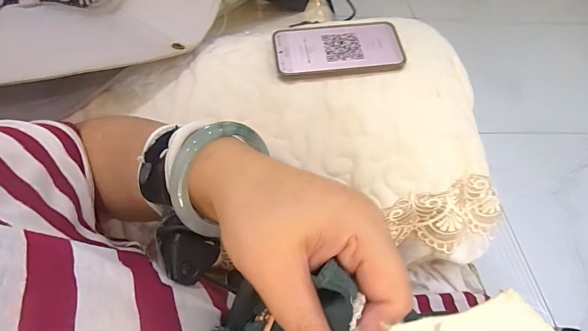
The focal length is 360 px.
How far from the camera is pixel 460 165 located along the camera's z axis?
0.44 m

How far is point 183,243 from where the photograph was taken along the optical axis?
0.767 ft

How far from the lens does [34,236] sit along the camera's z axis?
7.98 inches

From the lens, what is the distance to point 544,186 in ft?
4.06

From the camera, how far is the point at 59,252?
0.20 m

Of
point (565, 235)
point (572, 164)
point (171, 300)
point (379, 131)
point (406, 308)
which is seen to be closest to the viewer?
point (406, 308)

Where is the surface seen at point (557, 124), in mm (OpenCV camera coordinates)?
(1136, -175, 1559)

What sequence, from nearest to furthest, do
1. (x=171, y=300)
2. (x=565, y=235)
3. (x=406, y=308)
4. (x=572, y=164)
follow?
(x=406, y=308), (x=171, y=300), (x=565, y=235), (x=572, y=164)

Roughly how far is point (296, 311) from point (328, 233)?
0.126 ft

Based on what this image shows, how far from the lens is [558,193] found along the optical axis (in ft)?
4.03

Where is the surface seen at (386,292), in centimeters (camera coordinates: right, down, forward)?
(4.3, 5.9, 16.6)

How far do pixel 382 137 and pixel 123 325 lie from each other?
1.031 feet

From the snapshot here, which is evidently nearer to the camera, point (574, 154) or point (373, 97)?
point (373, 97)

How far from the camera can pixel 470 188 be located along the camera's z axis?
46.2 centimetres

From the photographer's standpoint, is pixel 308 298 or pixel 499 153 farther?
pixel 499 153

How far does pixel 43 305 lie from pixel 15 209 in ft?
0.22

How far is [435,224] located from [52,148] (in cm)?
41.1

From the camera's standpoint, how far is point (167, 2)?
45.6 centimetres

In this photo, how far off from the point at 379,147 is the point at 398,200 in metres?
0.07

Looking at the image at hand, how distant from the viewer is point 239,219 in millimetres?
175

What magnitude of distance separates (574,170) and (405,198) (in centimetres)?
120.8

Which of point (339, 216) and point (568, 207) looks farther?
point (568, 207)

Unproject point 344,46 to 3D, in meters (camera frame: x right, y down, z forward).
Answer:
(0.059, -0.141, 0.428)
